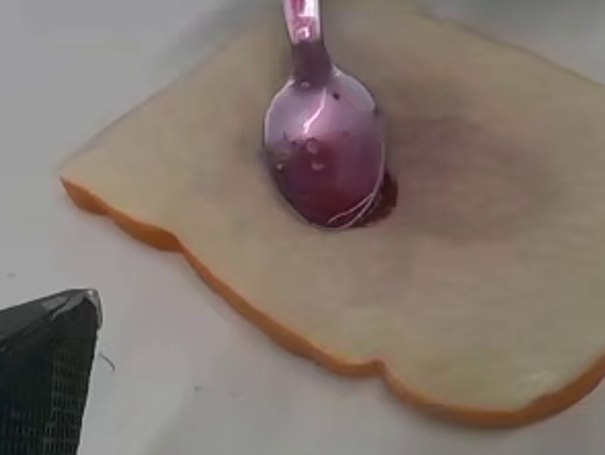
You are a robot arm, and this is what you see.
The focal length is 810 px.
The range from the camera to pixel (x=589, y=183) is 0.184 meters.
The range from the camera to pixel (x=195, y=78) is 0.220 meters.
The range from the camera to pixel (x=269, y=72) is 0.218 meters.
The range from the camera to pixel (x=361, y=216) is 0.183 meters.
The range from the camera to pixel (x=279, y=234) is 0.183 meters.
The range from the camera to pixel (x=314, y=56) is 0.187 meters.
